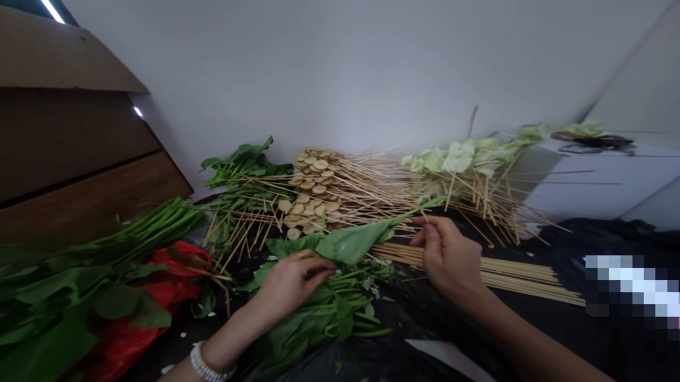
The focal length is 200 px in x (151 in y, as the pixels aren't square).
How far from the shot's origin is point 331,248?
0.252 m

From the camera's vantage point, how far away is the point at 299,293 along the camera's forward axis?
238 mm

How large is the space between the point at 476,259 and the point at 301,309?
0.753ft

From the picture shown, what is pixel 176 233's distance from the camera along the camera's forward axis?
0.402 meters

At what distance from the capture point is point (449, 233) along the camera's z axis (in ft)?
0.768

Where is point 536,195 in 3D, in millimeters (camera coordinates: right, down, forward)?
(393, 14, 425)

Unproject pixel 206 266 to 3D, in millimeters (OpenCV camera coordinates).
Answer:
(-239, 178, 327)

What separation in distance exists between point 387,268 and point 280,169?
1.449 feet

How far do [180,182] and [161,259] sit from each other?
38.7 centimetres

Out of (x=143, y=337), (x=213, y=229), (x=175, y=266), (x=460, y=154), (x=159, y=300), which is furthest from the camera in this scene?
(x=460, y=154)

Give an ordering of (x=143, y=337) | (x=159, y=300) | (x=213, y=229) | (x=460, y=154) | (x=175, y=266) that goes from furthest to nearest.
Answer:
1. (x=460, y=154)
2. (x=213, y=229)
3. (x=175, y=266)
4. (x=159, y=300)
5. (x=143, y=337)

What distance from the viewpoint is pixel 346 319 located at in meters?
0.236

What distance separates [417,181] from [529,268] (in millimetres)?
342

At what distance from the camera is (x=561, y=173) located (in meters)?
0.392

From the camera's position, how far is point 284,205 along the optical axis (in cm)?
42.1

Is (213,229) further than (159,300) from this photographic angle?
Yes

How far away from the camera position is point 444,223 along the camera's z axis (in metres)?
0.241

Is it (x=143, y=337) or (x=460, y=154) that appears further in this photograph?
(x=460, y=154)

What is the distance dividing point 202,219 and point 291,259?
315 mm

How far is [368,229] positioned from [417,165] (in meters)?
0.338

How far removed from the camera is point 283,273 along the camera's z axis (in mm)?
245

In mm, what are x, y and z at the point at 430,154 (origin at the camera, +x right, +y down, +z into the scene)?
(216, -115, 502)
